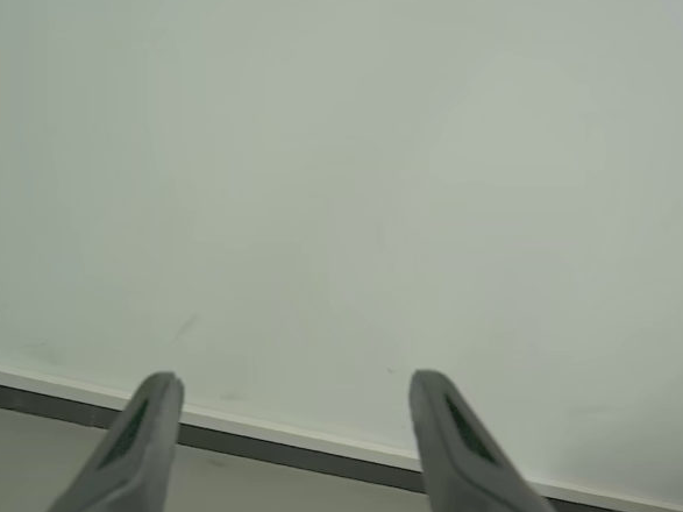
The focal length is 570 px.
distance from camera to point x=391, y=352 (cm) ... 75.1
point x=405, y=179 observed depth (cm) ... 66.9
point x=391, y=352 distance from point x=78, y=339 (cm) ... 41.5
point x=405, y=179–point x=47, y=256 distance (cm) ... 43.8
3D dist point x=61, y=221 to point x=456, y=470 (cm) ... 67.4
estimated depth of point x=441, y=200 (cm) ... 68.2
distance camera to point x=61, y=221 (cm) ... 65.2
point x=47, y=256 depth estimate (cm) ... 66.5
